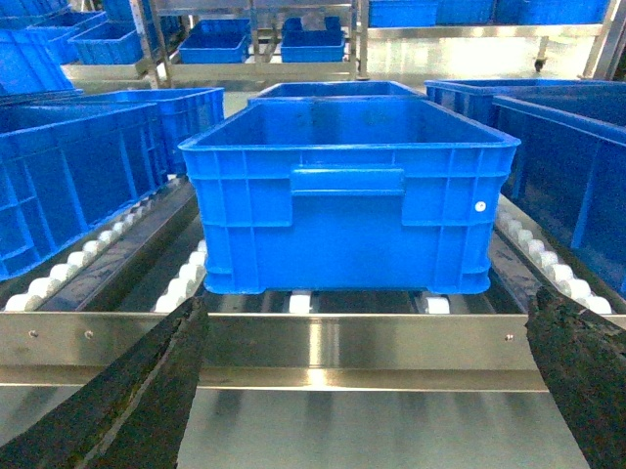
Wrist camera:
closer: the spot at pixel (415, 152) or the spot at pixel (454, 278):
the spot at pixel (415, 152)
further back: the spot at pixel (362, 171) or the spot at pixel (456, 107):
the spot at pixel (456, 107)
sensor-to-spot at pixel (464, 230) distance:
39.2 cm
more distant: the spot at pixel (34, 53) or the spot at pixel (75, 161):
the spot at pixel (34, 53)
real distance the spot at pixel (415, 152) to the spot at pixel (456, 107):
62.2 cm
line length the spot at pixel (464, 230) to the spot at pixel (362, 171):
12.5 cm
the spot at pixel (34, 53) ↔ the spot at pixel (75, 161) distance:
73.3 cm
